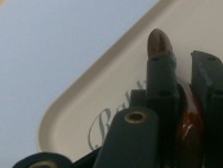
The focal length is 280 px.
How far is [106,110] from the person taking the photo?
23.1 cm

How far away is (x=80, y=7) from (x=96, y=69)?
4.35 inches

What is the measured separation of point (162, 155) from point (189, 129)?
12 mm

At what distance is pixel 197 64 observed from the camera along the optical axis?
0.106 metres

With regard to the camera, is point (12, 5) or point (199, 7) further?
point (12, 5)

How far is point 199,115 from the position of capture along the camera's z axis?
0.086 m

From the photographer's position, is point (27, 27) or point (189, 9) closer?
point (189, 9)

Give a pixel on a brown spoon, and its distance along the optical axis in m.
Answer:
(189, 131), 0.083 m

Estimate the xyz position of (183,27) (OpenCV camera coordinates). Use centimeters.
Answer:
(6.4, -5.0, 24.1)

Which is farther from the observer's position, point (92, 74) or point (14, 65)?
point (14, 65)

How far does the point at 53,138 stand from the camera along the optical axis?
9.37 inches

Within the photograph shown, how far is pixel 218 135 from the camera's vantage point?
0.083 m

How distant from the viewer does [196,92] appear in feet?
0.323

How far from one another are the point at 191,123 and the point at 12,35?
316 millimetres

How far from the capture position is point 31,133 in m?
0.259

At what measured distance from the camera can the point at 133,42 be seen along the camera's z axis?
25.7cm

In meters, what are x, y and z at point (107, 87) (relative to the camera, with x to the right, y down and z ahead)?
(-0.002, 0.003, 0.244)

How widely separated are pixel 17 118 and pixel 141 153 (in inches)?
9.10
